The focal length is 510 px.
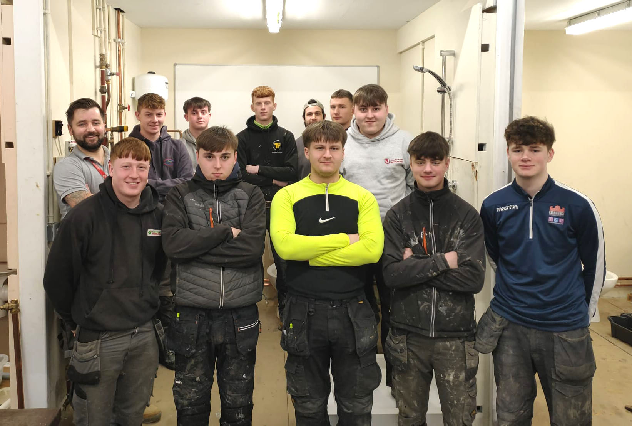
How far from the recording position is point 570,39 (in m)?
4.82

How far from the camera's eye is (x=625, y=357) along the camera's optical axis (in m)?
3.61

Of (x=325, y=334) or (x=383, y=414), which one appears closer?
(x=325, y=334)

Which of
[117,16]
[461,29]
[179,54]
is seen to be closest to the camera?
[461,29]

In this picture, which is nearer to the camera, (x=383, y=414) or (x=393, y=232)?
(x=393, y=232)

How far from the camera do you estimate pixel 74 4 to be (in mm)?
3426

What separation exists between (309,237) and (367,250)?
8.9 inches

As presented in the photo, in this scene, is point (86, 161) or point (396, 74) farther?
point (396, 74)

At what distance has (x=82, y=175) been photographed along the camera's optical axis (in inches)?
91.4

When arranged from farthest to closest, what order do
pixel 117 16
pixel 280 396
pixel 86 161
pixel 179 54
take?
pixel 179 54
pixel 117 16
pixel 280 396
pixel 86 161

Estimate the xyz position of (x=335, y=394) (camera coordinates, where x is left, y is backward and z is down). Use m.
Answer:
(-0.08, -2.10, 0.74)

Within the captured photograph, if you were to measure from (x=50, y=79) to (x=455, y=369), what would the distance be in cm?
219

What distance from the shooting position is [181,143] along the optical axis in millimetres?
2932

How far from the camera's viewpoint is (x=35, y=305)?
2.37m

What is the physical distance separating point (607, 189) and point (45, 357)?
491 centimetres

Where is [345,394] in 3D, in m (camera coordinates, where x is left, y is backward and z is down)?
(-0.12, -2.05, 0.73)

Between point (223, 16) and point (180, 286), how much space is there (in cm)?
347

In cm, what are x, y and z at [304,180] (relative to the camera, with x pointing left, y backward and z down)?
(5, -213, -13)

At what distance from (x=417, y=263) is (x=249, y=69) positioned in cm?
396

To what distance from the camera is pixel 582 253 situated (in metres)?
1.99

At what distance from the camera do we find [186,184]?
2.11 metres

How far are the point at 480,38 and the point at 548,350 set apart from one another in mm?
1495

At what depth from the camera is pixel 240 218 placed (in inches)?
82.5
